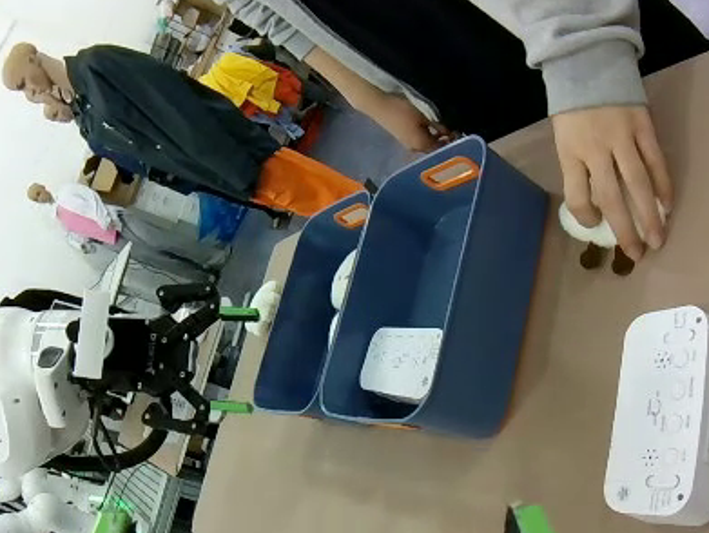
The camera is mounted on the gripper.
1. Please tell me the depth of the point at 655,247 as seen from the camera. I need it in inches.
Depth: 19.0 in.
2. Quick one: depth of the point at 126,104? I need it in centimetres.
Its depth is about 210.3 cm.
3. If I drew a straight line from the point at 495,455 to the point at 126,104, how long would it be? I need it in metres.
Just about 1.927 m.
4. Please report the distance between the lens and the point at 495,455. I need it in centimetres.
Roughly 55.9 cm from the viewpoint.
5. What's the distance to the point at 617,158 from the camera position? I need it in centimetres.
Approximately 48.3 cm.
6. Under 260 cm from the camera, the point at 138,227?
no
